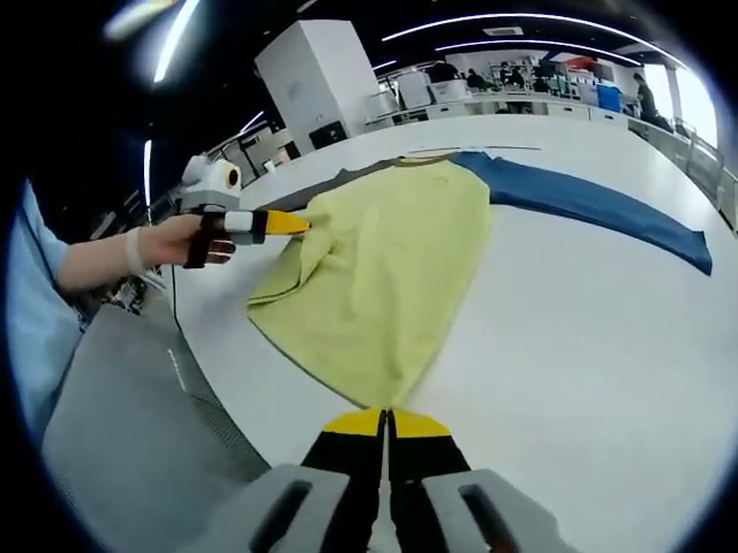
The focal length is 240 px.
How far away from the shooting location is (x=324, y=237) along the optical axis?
279 mm

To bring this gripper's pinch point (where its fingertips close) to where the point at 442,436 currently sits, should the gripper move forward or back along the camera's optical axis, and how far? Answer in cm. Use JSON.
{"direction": "back", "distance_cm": 4.6}

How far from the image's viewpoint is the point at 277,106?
234.8 cm

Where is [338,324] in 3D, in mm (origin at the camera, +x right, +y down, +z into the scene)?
(-33, 23, 184)

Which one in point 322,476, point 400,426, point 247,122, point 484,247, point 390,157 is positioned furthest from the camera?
point 247,122

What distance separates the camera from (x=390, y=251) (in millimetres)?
224

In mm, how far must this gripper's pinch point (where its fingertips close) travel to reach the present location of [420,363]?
22

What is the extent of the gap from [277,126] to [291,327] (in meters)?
3.72

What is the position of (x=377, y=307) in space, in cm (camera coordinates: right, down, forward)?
(-0.3, 0.9, 18.2)

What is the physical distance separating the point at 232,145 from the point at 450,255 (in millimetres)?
6266

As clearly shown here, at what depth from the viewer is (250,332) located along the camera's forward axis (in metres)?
0.22

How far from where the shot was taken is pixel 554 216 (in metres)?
0.19

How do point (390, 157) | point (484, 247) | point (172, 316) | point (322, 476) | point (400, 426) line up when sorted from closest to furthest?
point (322, 476), point (400, 426), point (484, 247), point (172, 316), point (390, 157)

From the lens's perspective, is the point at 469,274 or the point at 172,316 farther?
the point at 172,316

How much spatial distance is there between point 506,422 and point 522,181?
0.28 metres

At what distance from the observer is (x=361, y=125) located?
2.38 metres

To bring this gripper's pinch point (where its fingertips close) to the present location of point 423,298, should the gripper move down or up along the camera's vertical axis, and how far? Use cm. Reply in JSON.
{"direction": "up", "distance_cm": 5.2}

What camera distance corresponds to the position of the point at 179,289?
461 mm

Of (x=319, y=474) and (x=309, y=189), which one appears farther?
(x=309, y=189)

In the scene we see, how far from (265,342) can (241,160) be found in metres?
6.12

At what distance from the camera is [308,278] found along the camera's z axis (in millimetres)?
245

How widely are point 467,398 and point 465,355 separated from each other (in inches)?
1.06

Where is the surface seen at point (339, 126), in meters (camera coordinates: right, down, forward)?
(-0.471, -1.910, 2.241)

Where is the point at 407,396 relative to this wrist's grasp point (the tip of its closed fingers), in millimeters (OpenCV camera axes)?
(4, 3, 2)

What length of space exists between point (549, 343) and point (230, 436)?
0.24 metres

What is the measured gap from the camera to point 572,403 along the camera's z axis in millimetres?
88

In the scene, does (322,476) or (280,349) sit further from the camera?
(280,349)
